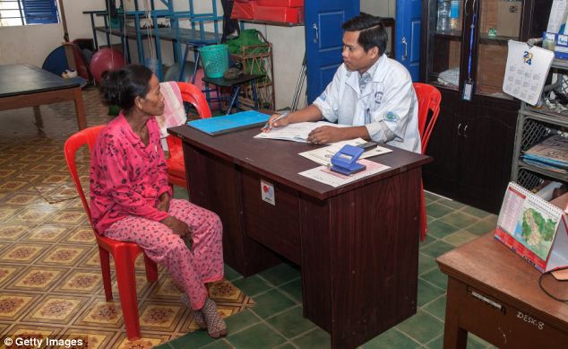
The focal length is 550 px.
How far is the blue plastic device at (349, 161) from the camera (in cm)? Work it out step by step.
Opposite edges: (330, 166), (365, 166)
True size ≈ 13.7 cm
Size in the image = 365 − 330 = 35 px
Depth = focal length × true size ÷ size in the image = 550 × 13.7 ÷ 35 = 215.3 cm
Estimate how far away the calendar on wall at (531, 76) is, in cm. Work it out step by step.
Opposite edges: (537, 46), (519, 100)
True size ≈ 31.2 cm
Size in the image = √((537 − 519)² + (100 − 46)²) = 57 px
Depth = focal length × true size ÷ size in the image = 550 × 31.2 ÷ 57 = 301.1 cm
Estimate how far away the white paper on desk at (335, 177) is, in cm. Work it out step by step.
Opposite edges: (312, 179), (390, 167)
True size ≈ 31.0 cm
Size in the image = √((390 − 312)² + (179 − 167)²) = 79 px
Depth = focal length × true size ÷ size in the image = 550 × 31.0 ÷ 79 = 215.8 cm
